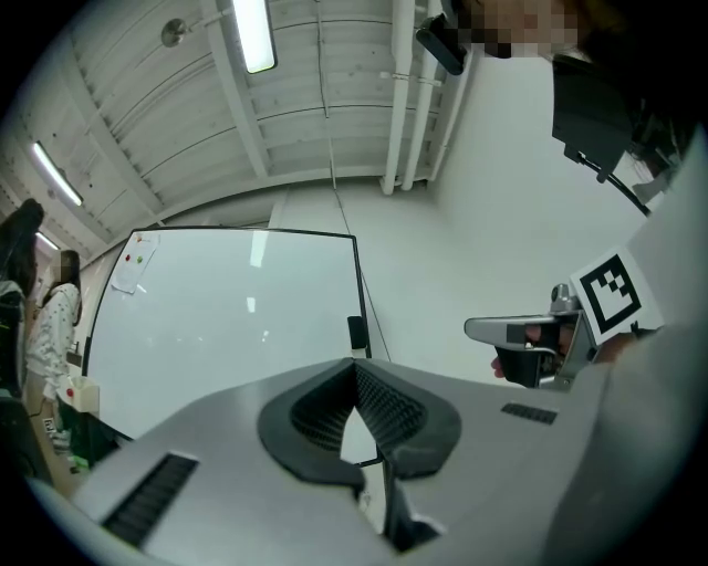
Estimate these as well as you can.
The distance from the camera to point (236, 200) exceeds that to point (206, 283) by 100 cm.
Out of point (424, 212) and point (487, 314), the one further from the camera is point (424, 212).
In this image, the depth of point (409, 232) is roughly 129 cm.
